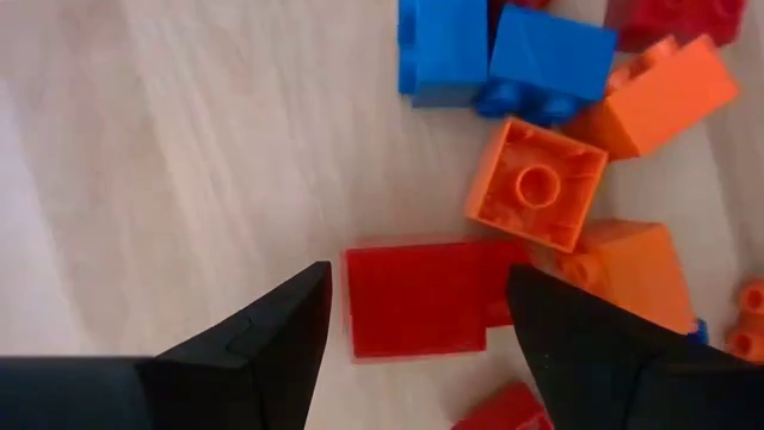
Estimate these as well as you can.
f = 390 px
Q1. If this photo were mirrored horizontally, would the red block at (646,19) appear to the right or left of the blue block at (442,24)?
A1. left

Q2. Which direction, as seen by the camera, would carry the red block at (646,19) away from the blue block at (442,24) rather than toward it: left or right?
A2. right

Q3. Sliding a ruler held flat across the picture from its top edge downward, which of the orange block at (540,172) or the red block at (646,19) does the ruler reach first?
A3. the red block

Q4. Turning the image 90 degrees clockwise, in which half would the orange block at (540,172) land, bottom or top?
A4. bottom

